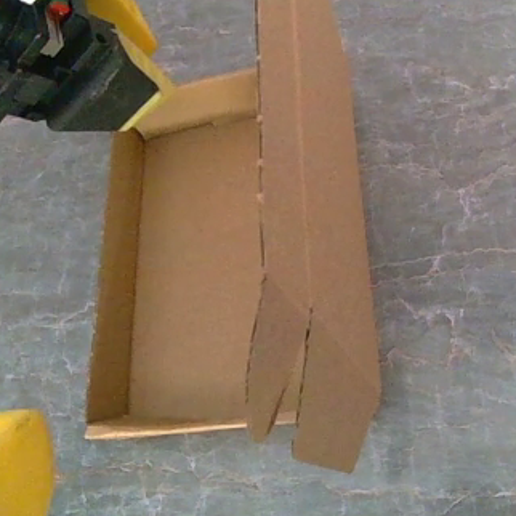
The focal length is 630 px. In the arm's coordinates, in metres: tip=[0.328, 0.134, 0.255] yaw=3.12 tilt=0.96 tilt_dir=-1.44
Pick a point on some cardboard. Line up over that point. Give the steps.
Cardboard: pixel (236, 295)
Spot straight below the gripper: (424, 501)
Gap right in the picture ~ -0.098 m
Gap up in the picture ~ 0.107 m
Picture right, in the arm's axes = (cos(yaw), sin(yaw)) = (cos(3.12), sin(3.12)) = (-1.000, 0.022)
Picture up, in the arm's axes = (-sin(yaw), cos(yaw)) = (-0.022, -1.000)
Move = gap right * picture right + gap up * picture up = -0.098 * (-1.000, 0.022) + 0.107 * (-0.022, -1.000) = (0.096, -0.109) m
New position = tip + move = (0.328, 0.134) + (0.096, -0.109) = (0.424, 0.025) m
Length of the move = sqrt(0.096**2 + (-0.109)**2) = 0.145 m
Already lined up (within 0.02 m)? 0.145 >= 0.02, so no
